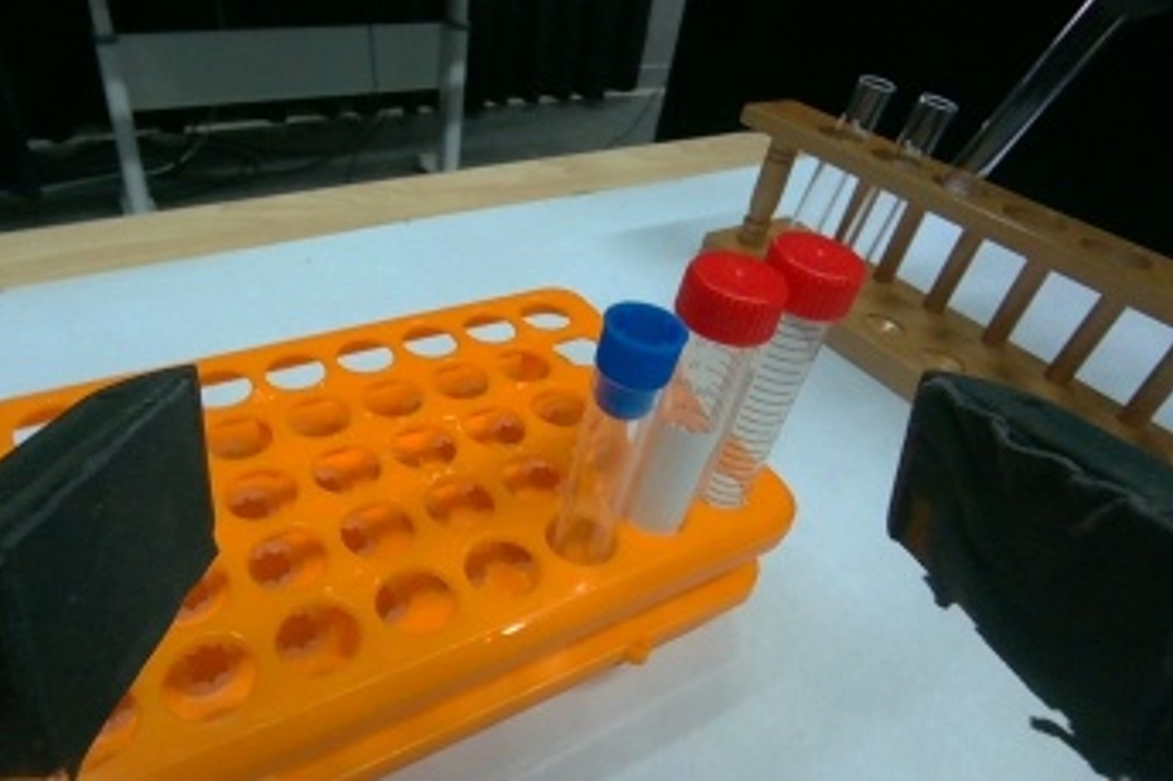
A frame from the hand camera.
To end up at the blue cap seen at [642, 332], should the orange rack seen at [387, 619] be nudged left or right? Answer: right
Look at the orange rack seen at [387, 619]: is the red cap seen at [734, 288] to its left or its right in the photo? Answer: right
Assuming the orange rack seen at [387, 619] stays put, should the blue cap seen at [642, 332] be carried down or up in the picture to reach it? Answer: down
In the image, should the red cap seen at [734, 288] move up or down to reach the orange rack seen at [387, 619]? Answer: down
Is the red cap seen at [734, 288] slimmer than 2 inches? Answer: yes
Hey, quick question: would the blue cap seen at [642, 332] be narrow enough for the gripper if the fingers open to 1 inch? Answer: yes
